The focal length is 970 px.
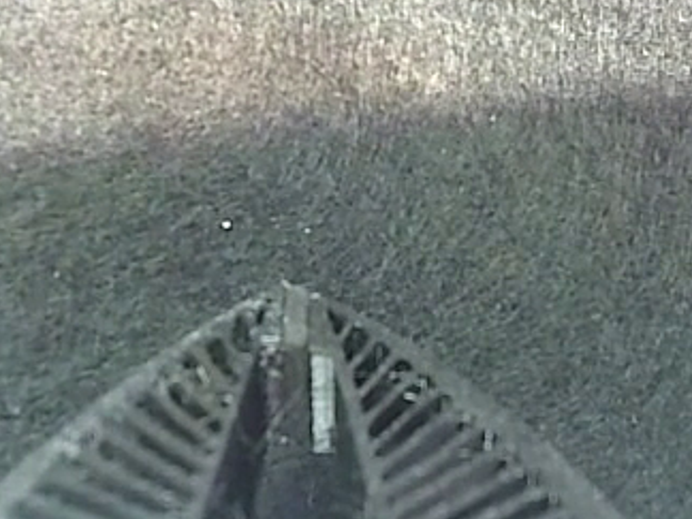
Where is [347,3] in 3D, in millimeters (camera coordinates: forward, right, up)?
(161, 0, 43)

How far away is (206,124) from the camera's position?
154mm

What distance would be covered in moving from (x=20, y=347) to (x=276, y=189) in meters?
0.045

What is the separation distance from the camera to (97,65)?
15.0 cm

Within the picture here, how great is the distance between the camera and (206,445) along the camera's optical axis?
0.104m

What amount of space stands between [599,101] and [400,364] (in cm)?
7.8

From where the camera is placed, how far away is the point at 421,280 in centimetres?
16.1

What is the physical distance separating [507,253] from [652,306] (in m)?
0.028

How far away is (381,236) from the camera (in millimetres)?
160

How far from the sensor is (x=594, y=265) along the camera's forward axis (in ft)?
0.555

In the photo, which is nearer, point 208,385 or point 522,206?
point 208,385

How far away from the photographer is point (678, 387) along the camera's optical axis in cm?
17.1

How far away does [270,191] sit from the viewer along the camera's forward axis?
156 mm

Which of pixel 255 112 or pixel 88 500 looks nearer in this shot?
pixel 88 500

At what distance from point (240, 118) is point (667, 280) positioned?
0.080 metres

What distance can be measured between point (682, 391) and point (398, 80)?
7.3 centimetres

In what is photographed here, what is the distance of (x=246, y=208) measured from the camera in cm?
15.4

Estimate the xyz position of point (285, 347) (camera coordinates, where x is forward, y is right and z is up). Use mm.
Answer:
(124, -8, -11)

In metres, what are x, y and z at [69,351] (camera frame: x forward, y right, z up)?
(0.147, -0.041, -0.014)

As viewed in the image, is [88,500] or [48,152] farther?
[48,152]

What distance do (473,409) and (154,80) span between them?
77 mm
